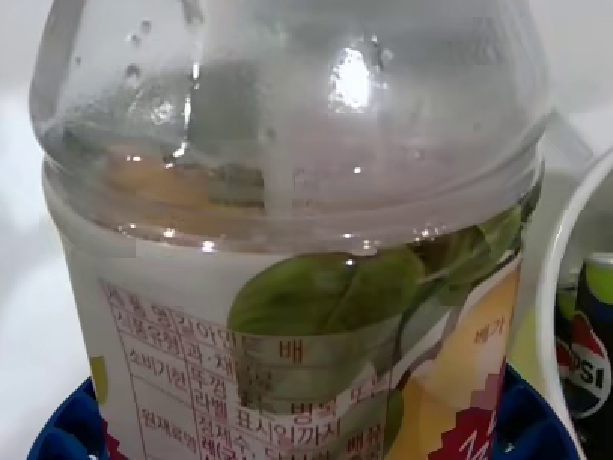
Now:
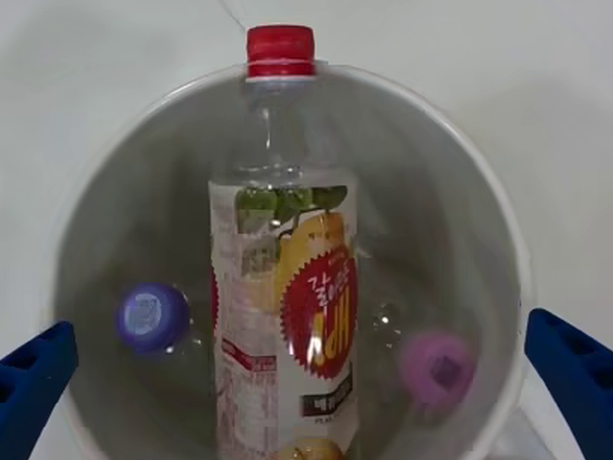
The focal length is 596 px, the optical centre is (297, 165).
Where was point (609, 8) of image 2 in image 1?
out of view
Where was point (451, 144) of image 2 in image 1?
out of view
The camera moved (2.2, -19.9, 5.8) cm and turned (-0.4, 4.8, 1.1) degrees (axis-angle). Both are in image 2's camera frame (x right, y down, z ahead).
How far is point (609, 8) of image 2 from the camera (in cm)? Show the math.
In image 1: out of view, so can't triangulate
Depth by eye ~ 55.2 cm
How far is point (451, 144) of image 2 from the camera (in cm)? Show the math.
In image 1: out of view, so can't triangulate
Depth by eye ~ 27.4 cm
